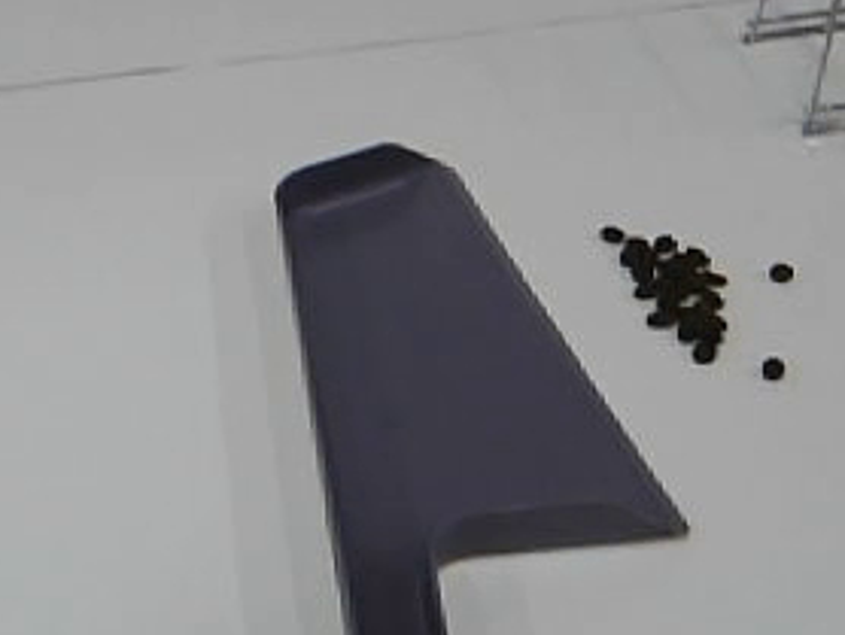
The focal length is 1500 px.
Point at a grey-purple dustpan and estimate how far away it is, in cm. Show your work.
Position in the image: (448, 366)
Opposite edges: (335, 557), (674, 503)
Size in pixels = √((674 − 335)² + (557 − 503)²) = 343 px
True size ≈ 9.2 cm
Depth = focal length × true size / size in pixels = 1500 × 9.2 / 343 = 40.2 cm
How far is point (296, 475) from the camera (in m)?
0.413
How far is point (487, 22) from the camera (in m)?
0.546
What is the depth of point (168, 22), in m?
0.559
